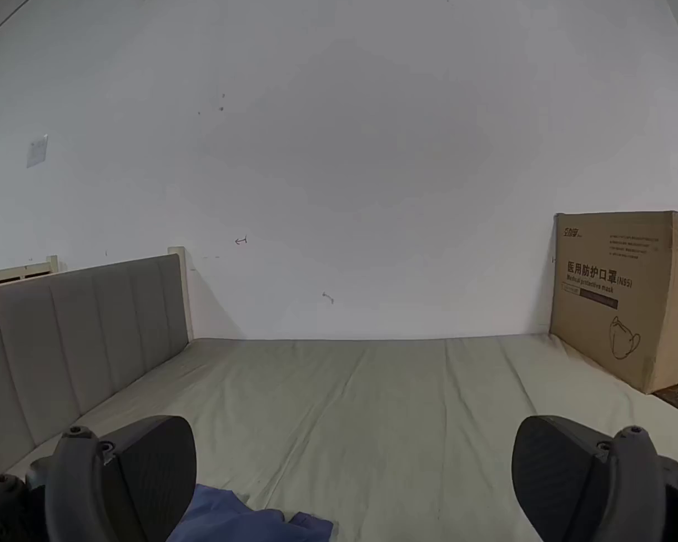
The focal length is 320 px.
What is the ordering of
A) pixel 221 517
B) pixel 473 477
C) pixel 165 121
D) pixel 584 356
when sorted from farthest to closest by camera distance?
1. pixel 165 121
2. pixel 584 356
3. pixel 473 477
4. pixel 221 517

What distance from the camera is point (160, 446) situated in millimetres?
69

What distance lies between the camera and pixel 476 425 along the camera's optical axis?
22.80 inches

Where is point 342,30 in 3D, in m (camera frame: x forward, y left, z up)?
(1.035, -0.005, 0.972)

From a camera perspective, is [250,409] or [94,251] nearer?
[250,409]

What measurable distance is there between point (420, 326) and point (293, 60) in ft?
3.822

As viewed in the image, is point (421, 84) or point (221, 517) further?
point (421, 84)

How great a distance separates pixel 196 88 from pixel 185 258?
0.722 meters

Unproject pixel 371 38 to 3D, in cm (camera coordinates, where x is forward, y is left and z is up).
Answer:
(103.2, -12.0, 93.0)

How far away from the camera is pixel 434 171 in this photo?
109.1 centimetres

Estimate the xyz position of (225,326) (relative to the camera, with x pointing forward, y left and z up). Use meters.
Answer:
(1.221, 0.462, -0.224)

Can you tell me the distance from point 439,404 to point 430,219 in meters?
0.676

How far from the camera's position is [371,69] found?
1053 mm

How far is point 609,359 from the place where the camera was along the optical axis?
28.45 inches

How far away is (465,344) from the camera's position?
1051 millimetres

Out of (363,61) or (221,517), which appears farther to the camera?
(363,61)

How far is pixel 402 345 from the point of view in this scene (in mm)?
1083

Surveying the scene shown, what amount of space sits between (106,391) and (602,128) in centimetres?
208.2

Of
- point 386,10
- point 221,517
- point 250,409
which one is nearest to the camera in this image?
point 221,517

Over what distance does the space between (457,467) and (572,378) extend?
527 mm

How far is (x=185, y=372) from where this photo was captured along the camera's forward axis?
2.888 ft

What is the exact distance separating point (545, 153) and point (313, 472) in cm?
133.4

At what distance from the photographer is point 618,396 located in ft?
1.829
